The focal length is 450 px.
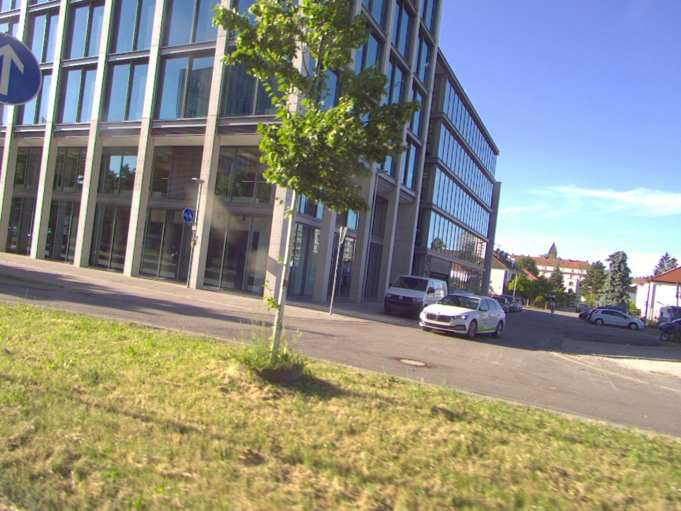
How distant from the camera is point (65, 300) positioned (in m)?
10.9

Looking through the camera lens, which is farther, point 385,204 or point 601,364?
point 385,204

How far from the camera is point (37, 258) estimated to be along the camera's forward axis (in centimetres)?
2448

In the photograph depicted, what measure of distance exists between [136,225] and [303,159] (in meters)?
19.3

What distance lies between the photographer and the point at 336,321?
50.9ft

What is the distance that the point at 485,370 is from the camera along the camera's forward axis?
9.24 metres

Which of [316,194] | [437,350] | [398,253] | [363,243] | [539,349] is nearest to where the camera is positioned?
[316,194]

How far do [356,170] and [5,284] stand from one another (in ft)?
41.3

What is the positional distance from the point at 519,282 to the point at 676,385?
2810 inches

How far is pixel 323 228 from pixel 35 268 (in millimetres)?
13057

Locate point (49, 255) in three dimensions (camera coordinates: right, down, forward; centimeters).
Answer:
(-1939, -3, 2918)

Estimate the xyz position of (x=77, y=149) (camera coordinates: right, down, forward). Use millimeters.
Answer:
(-16050, -6220, 26941)

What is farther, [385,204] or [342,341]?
[385,204]

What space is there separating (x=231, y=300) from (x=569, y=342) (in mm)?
14890

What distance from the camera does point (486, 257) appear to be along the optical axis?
58796 mm

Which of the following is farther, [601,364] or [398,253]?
[398,253]

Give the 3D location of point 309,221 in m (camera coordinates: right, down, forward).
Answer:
(-1.60, -1.71, 23.40)

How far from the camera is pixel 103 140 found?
23.6 metres

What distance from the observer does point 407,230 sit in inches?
1272

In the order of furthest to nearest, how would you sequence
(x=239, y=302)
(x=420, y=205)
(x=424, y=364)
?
(x=420, y=205) > (x=239, y=302) > (x=424, y=364)

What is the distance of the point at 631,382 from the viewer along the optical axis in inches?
412

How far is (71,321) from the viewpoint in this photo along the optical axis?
7.11 metres

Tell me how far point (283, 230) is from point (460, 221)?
93.3 ft
